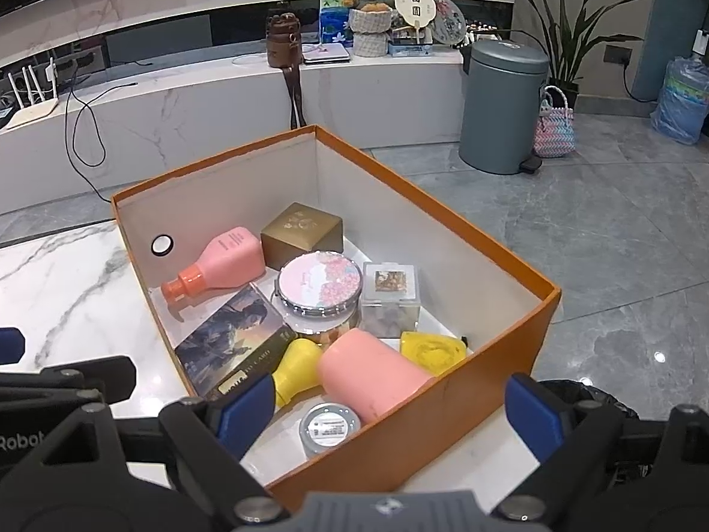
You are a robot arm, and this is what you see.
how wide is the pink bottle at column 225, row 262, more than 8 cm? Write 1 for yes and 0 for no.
0
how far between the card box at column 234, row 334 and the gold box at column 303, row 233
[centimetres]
The gold box at column 303, row 233 lies at a distance from the card box at column 234, row 334 of about 12.6 cm.
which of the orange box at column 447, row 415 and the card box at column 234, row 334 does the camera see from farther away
Comparing the orange box at column 447, row 415 with the card box at column 234, row 334, the object at greater depth is the card box.
